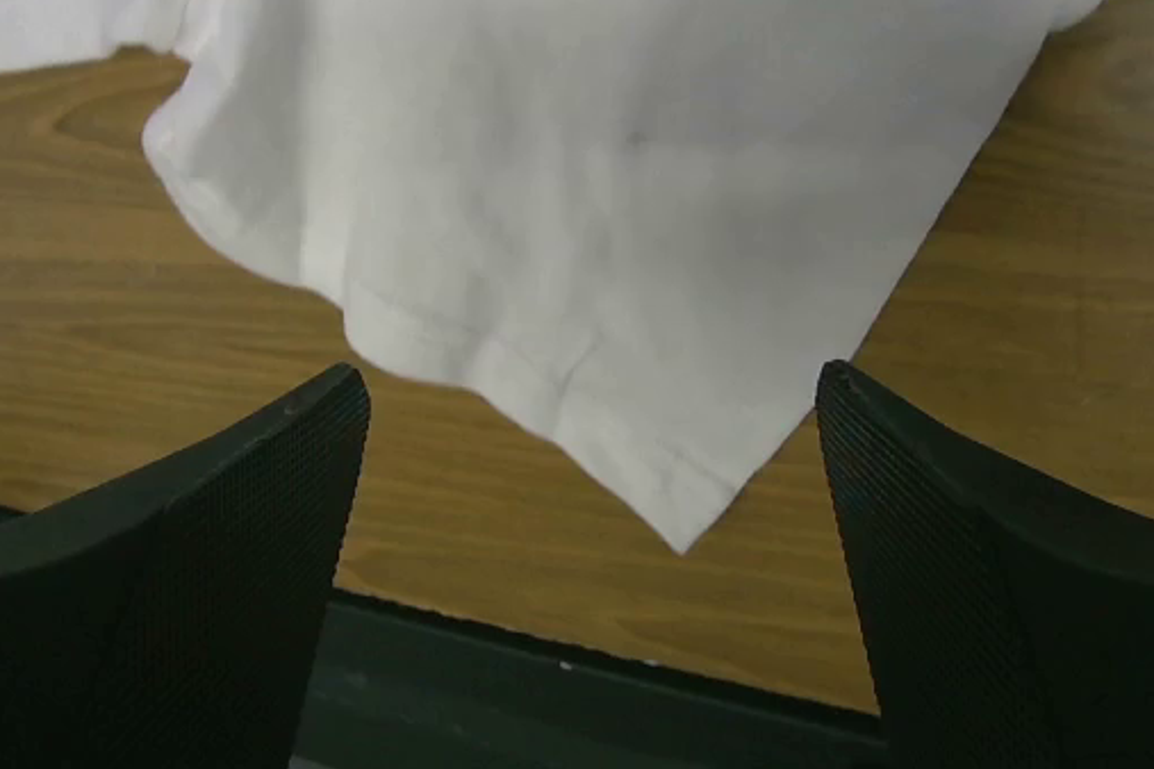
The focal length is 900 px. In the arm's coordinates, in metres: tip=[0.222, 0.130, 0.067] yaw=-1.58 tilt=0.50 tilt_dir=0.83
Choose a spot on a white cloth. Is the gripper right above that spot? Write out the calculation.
White cloth: pixel (604, 32)
Going straight down, the gripper lands at: (689, 232)
Gap right in the image ≈ -0.018 m
Gap up in the image ≈ 0.042 m
Image right, in the arm's axes = (cos(yaw), sin(yaw)) = (cos(-1.58), sin(-1.58)) = (-0.009, -1.000)
Image up, in the arm's axes = (-sin(yaw), cos(yaw)) = (1.000, -0.009)
Move = gap right * image right + gap up * image up = -0.018 * (-0.009, -1.000) + 0.042 * (1.000, -0.009) = (0.042, 0.018) m
Target = tip + move = (0.222, 0.130) + (0.042, 0.018) = (0.264, 0.148) m
Length of the move = sqrt(0.042^2 + 0.018^2) = 0.046 m
Lined up (within 0.02 m)? 0.046 >= 0.02, so no
